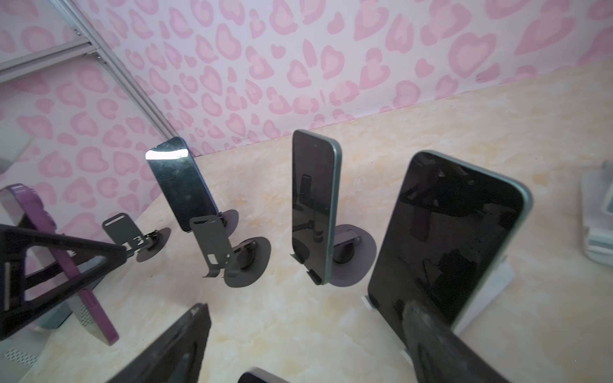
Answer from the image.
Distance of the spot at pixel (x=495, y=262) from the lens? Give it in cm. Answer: 12 centimeters
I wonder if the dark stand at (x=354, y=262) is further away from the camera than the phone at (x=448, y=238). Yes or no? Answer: yes
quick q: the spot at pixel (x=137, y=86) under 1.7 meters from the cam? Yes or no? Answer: yes
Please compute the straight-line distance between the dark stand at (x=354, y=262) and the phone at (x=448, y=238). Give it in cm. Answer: 14 centimeters
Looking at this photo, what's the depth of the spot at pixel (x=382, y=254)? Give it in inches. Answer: 8 inches
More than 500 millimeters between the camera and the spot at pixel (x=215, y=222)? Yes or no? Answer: no
